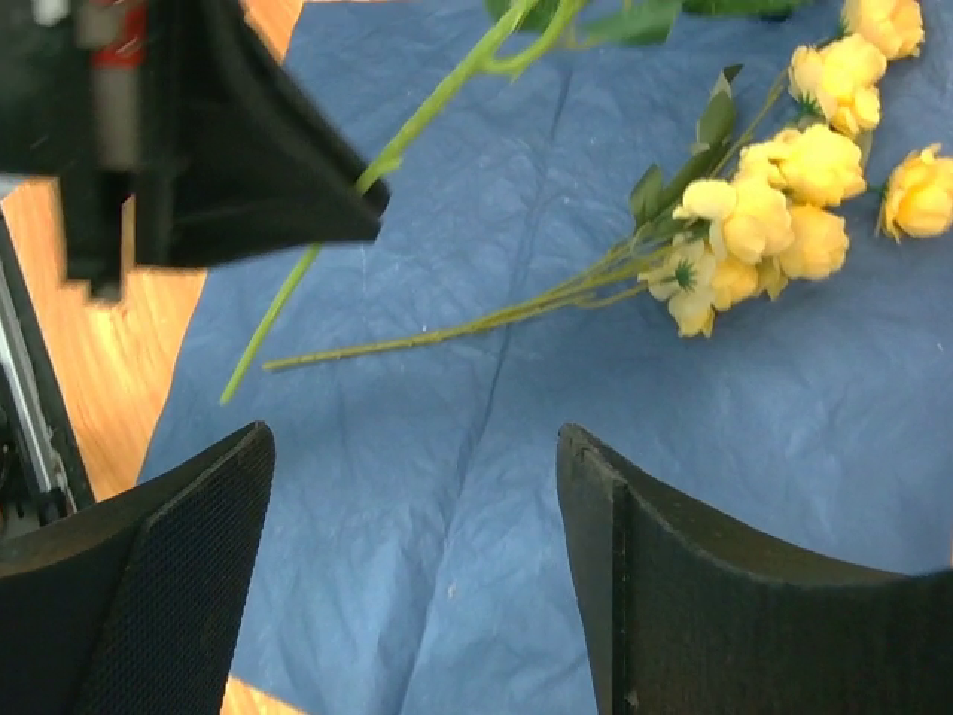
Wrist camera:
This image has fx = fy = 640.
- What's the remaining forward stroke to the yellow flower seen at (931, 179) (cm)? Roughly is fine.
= 21
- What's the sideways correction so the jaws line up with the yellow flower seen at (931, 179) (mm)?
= right by 272
